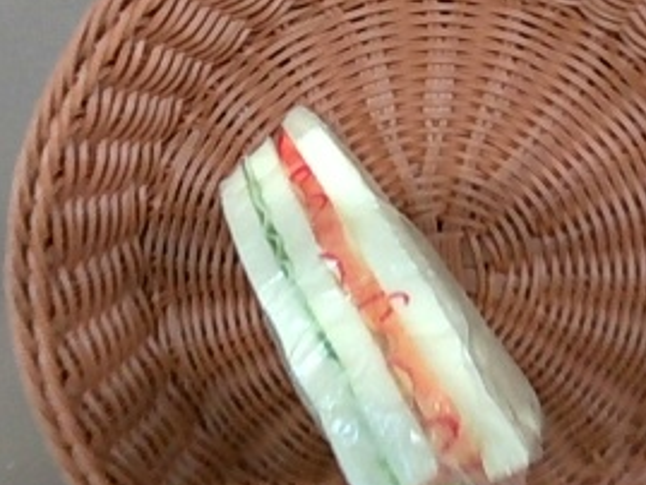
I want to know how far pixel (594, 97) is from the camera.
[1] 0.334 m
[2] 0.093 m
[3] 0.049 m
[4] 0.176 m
[1] 0.334 m
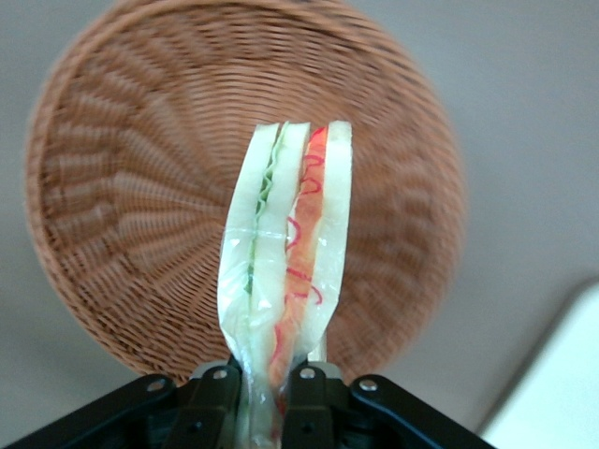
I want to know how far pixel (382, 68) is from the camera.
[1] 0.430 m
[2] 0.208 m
[2] 0.208 m
